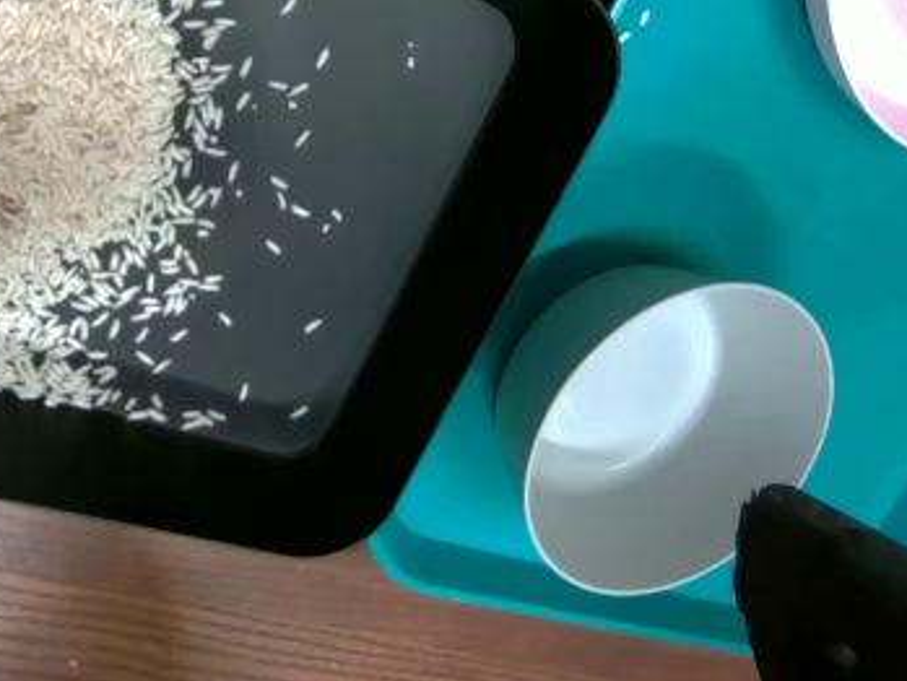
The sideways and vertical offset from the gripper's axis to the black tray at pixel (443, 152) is 34 millimeters to the right and 29 millimeters down.
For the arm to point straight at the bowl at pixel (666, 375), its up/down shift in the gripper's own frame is 127 millimeters down.
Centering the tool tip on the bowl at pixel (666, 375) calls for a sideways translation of 127 millimeters to the right.
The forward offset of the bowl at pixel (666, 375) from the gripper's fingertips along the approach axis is 196 millimeters.
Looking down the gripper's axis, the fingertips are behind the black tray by 183 millimeters.
